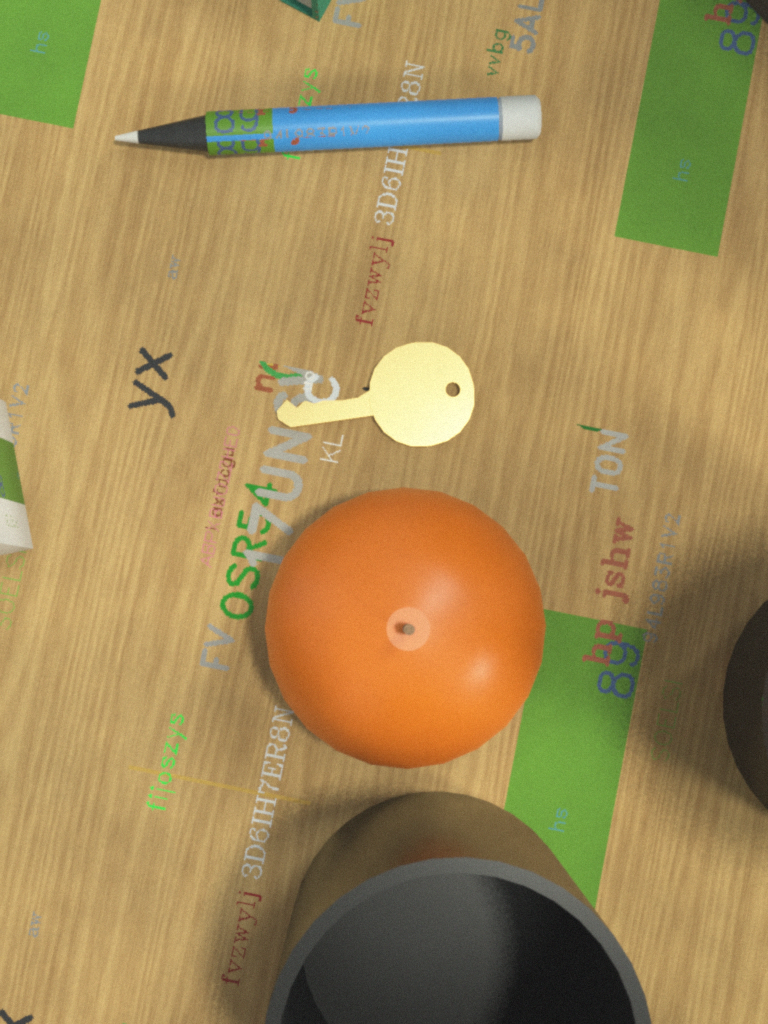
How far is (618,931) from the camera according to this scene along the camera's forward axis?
392mm

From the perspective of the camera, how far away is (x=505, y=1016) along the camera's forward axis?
386 mm

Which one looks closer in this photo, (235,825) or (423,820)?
(423,820)

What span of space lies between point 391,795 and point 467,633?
76 mm

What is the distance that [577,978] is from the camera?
370 mm

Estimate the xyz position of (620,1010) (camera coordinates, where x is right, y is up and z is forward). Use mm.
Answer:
(48, -102, 309)

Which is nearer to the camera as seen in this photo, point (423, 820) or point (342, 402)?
point (423, 820)

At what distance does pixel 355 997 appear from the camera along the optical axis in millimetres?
386

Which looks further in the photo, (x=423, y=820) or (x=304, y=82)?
(x=304, y=82)

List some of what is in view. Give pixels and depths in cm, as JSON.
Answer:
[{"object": "marker", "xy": [350, 126], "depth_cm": 39.3}]

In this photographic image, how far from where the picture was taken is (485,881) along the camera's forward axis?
388 mm

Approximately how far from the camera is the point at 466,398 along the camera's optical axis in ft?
1.30

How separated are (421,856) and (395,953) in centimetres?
10.3

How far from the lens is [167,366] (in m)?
0.40

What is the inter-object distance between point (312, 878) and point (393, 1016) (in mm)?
57

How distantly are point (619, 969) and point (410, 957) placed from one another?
0.11 meters

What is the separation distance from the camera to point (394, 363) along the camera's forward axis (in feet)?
1.30

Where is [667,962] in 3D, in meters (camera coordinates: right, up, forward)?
(0.074, -0.117, 0.392)
